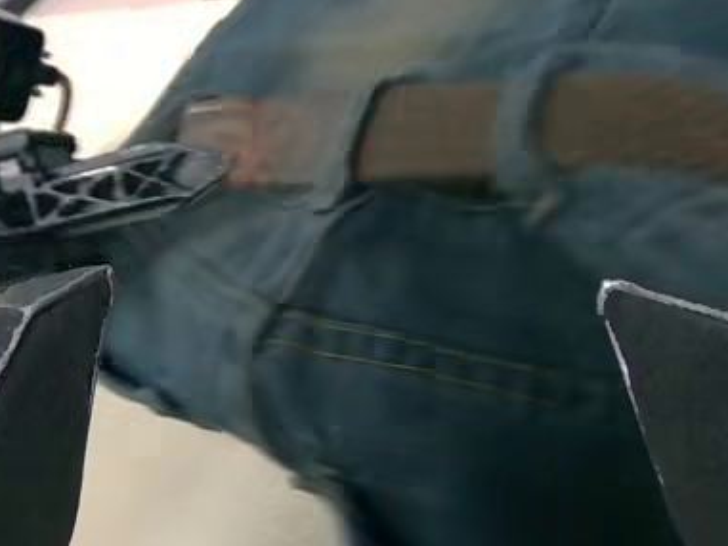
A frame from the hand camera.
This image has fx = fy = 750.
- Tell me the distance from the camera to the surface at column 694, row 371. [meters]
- approximately 0.088m
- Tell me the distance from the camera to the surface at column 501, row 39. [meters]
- approximately 0.284m
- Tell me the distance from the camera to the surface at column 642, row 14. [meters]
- approximately 0.244m
